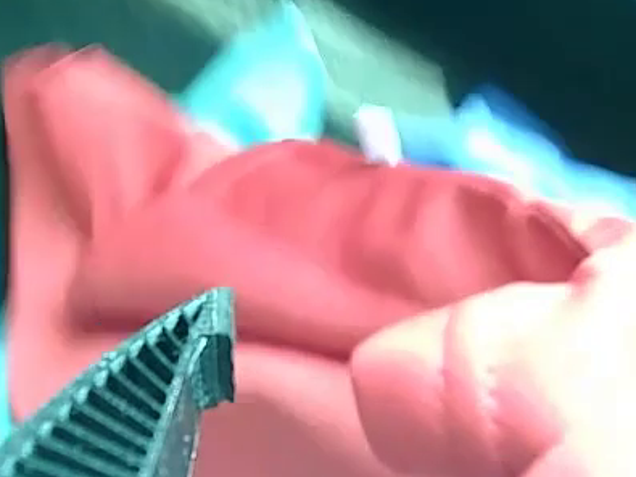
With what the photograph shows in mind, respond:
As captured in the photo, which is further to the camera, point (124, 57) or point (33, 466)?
point (124, 57)

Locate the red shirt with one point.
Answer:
(437, 321)

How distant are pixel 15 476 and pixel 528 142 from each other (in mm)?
331

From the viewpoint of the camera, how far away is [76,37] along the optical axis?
1.074 feet

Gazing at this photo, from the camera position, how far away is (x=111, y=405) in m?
0.102

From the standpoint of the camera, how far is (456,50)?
37.3 cm

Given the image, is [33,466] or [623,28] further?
[623,28]

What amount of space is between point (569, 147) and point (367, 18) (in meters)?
0.125

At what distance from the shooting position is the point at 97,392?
0.337ft

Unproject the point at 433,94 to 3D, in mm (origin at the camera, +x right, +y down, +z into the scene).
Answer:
(59, -73, 367)

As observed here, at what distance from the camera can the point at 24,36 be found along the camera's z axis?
322 millimetres

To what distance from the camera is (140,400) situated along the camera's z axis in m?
0.106

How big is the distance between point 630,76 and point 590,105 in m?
0.032

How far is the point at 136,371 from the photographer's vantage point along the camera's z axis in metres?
0.112

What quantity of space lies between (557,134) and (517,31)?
0.058 m

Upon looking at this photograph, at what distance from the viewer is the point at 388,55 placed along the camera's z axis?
364mm

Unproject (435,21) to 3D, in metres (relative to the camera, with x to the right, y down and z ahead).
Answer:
(0.060, -0.111, 0.373)
